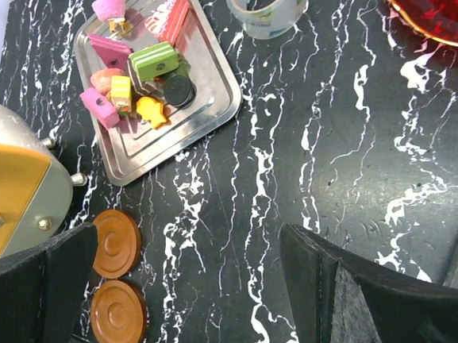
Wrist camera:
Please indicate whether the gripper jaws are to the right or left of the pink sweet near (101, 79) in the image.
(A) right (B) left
(A) right
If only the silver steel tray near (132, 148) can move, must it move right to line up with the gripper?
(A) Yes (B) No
(A) Yes
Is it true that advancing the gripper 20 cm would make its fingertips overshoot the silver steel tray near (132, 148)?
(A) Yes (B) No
(B) No
